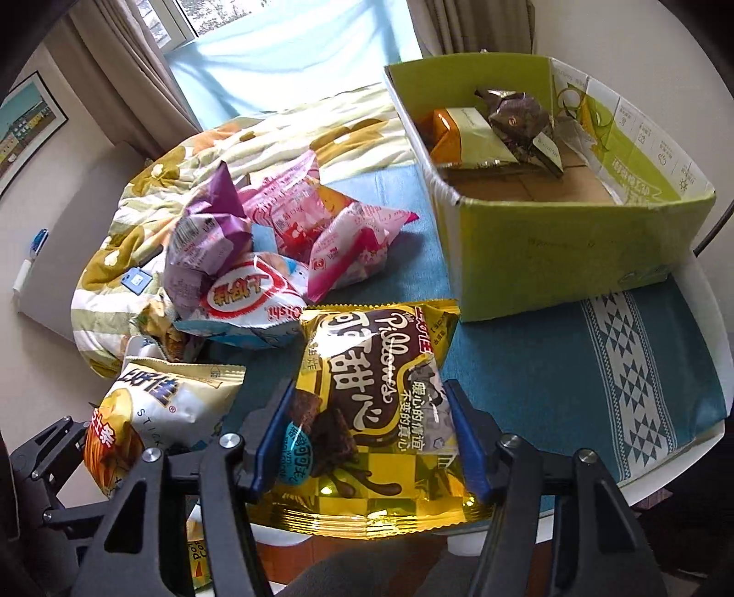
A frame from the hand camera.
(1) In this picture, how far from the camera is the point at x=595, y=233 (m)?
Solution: 0.122 m
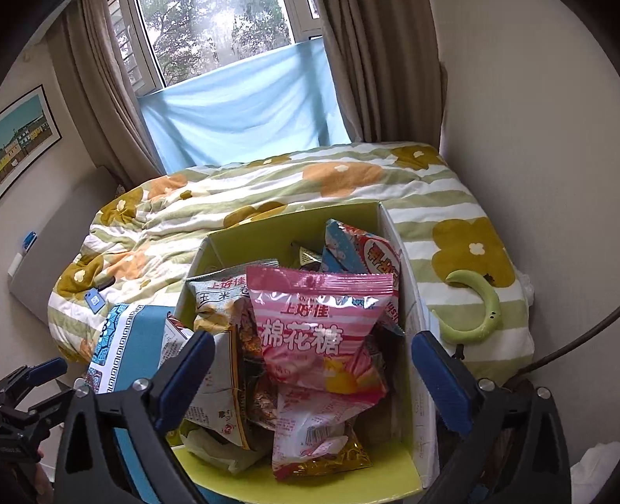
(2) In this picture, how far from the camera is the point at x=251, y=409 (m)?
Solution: 0.171 m
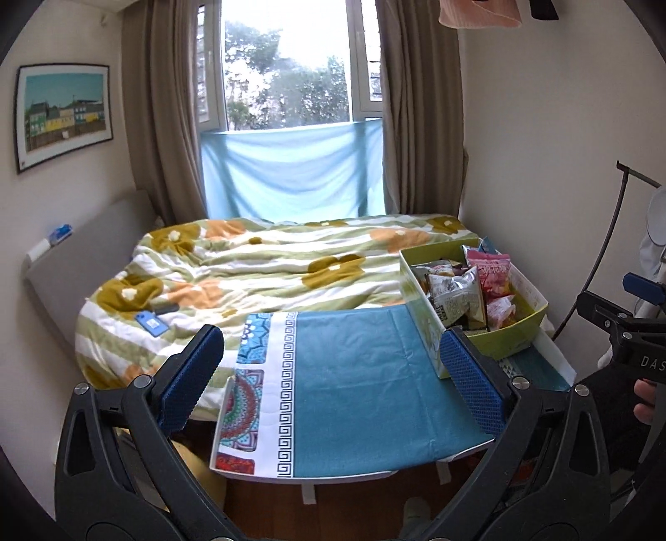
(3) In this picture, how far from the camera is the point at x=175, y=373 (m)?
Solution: 0.079 m
